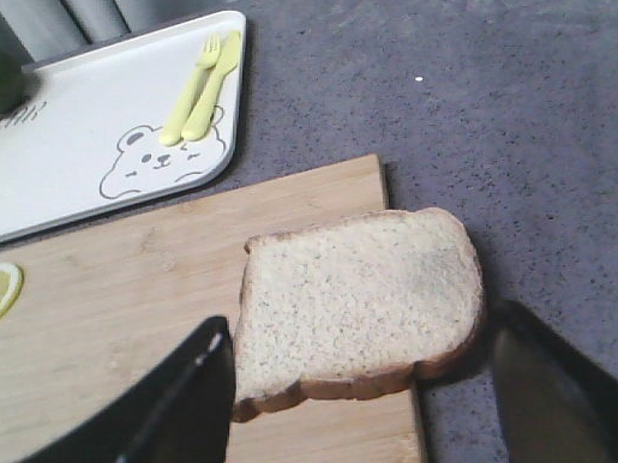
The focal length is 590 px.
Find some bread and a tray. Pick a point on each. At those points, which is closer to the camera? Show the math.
Bread: at (361, 306), depth ~ 31.3 cm
Tray: at (78, 154), depth ~ 55.6 cm
Comparison: 31.3 < 55.6
Closer to the camera: bread
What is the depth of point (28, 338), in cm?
39.2
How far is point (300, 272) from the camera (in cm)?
34.0
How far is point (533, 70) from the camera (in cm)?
45.6
